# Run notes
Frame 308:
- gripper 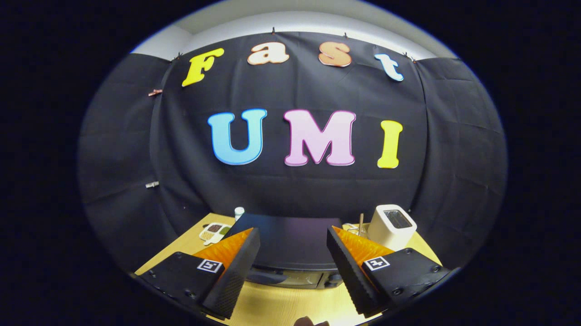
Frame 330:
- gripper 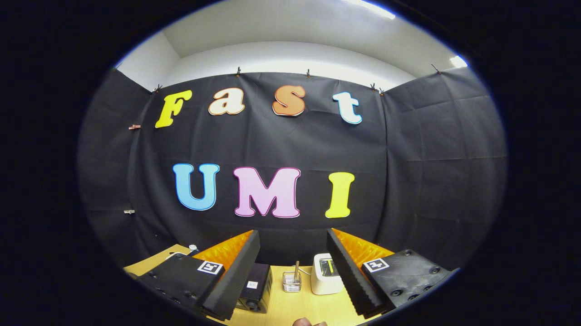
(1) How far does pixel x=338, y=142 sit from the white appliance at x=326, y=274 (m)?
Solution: 0.80 m
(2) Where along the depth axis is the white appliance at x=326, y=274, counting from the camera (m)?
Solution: 0.39 m
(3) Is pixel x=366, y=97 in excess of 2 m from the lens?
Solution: no
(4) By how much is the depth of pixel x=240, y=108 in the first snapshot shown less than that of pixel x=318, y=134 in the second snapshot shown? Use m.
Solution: 0.15 m
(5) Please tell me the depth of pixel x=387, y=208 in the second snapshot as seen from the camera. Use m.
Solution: 0.87 m
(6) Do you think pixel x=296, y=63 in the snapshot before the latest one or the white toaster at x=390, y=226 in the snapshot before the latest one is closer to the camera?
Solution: the white toaster at x=390, y=226 in the snapshot before the latest one
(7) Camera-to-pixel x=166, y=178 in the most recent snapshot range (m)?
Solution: 0.71 m
